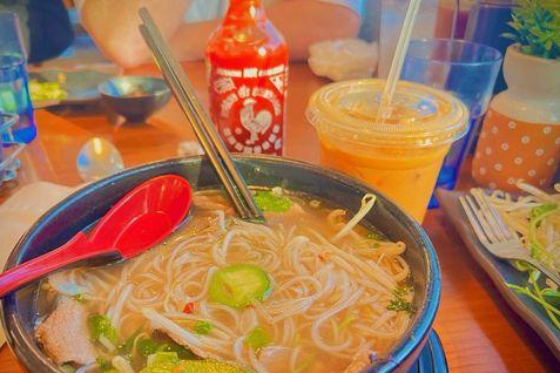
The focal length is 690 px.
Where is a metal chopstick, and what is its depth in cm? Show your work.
Location: (200, 121)
Endpoints: (139, 11), (254, 219)
Apparent size = √((254 − 139)² + (219 − 11)²) = 238 px
Physical size ≈ 14.9 cm
Depth = focal length × physical size ÷ apparent size = 690 × 14.9 ÷ 238 = 43.2 cm
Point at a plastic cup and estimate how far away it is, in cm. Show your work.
Location: (390, 138)
Endpoints: (307, 108), (444, 155)
Apparent size = √((444 − 307)² + (155 − 108)²) = 145 px
Physical size ≈ 9.3 cm
Depth = focal length × physical size ÷ apparent size = 690 × 9.3 ÷ 145 = 44.3 cm
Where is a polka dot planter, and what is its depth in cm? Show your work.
Location: (526, 123)
Endpoints: (501, 189), (551, 60)
Apparent size = √((551 − 501)² + (189 − 60)²) = 138 px
Physical size ≈ 10.0 cm
Depth = focal length × physical size ÷ apparent size = 690 × 10.0 ÷ 138 = 50.0 cm
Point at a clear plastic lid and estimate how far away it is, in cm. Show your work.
Location: (403, 121)
Endpoints: (307, 108), (466, 121)
Apparent size = √((466 − 307)² + (121 − 108)²) = 160 px
Physical size ≈ 10.3 cm
Depth = focal length × physical size ÷ apparent size = 690 × 10.3 ÷ 160 = 44.4 cm
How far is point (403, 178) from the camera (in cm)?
44.5
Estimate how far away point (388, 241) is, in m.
0.411
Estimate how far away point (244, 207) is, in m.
0.442
